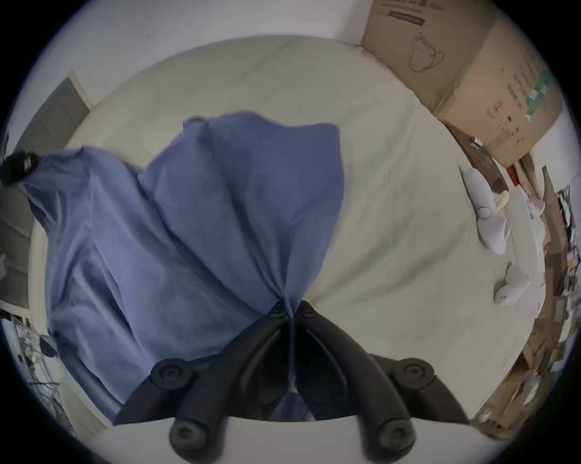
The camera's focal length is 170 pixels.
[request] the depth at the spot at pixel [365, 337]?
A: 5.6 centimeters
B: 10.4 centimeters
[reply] B
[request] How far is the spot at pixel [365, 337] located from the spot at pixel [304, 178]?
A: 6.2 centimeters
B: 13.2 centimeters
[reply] B
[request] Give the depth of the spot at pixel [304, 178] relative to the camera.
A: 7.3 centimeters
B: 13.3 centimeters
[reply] B
